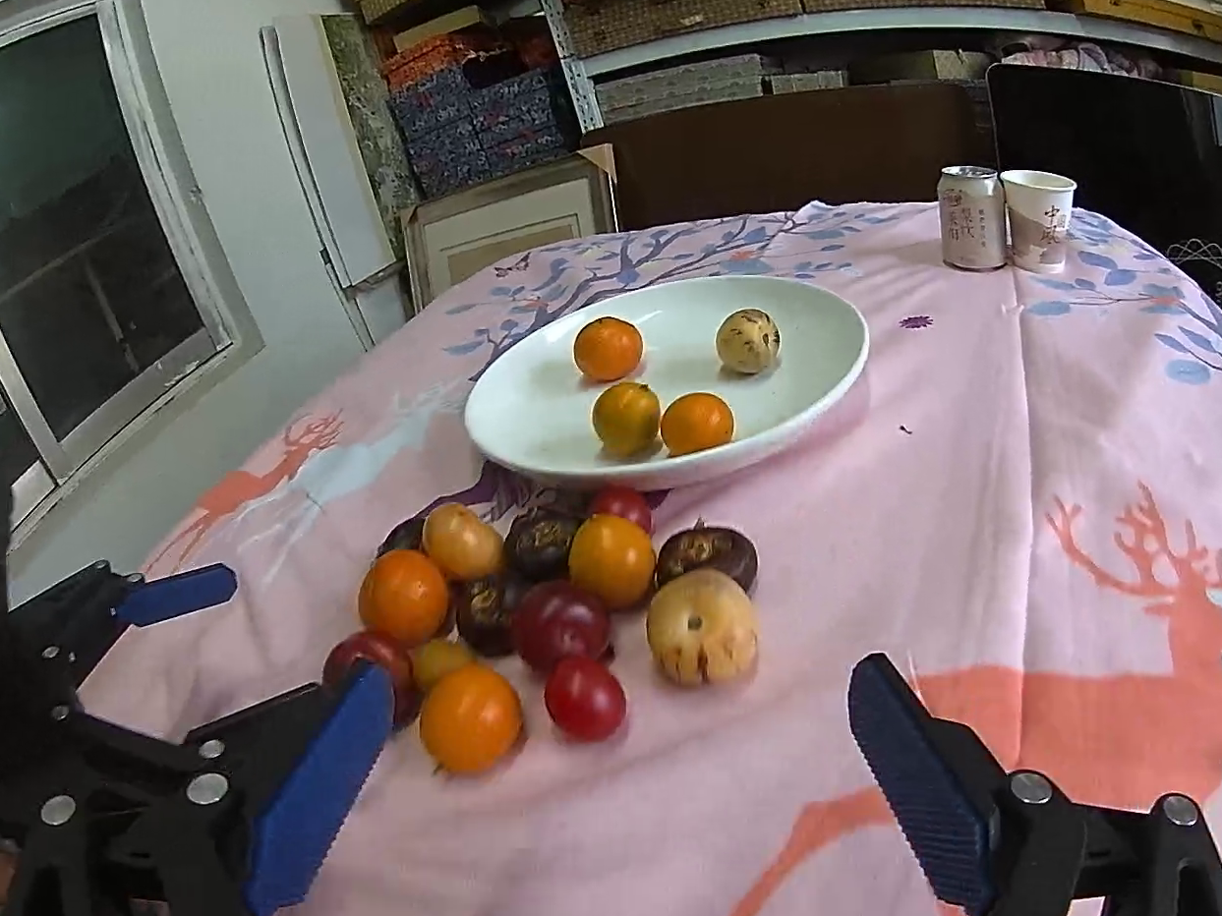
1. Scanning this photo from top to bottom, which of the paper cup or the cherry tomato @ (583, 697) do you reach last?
the cherry tomato
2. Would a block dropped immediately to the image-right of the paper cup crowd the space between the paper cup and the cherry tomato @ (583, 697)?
no
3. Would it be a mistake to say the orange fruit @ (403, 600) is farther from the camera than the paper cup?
yes
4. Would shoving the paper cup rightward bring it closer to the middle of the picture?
no
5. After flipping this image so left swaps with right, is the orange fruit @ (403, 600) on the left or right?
right
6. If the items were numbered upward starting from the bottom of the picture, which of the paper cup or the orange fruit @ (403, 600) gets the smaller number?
the orange fruit
